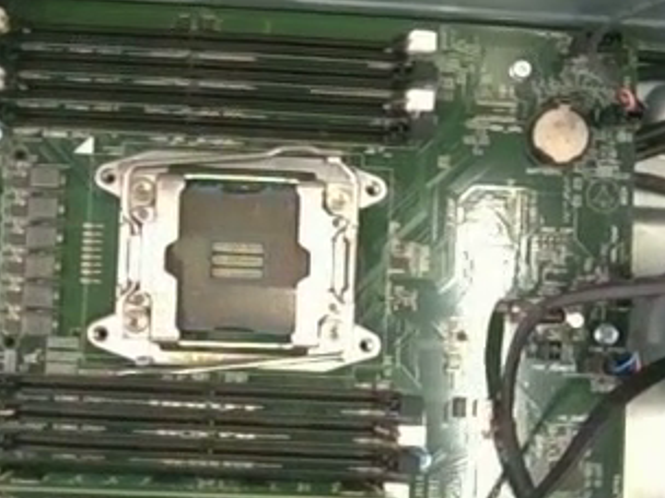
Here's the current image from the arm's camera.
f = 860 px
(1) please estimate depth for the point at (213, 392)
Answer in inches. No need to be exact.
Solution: It's roughly 12 inches from the lens.
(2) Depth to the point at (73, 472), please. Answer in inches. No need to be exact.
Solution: I'd say 12 inches.
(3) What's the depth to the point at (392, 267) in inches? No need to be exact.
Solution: 12 inches.
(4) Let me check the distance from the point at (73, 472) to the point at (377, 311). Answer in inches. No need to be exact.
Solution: They're about 5 inches apart.
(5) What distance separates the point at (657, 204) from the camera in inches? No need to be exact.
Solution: It's about 14 inches away.
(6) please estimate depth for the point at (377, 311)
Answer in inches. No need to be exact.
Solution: Estimated at 12 inches.
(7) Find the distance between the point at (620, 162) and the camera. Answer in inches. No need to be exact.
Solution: 13 inches or so.
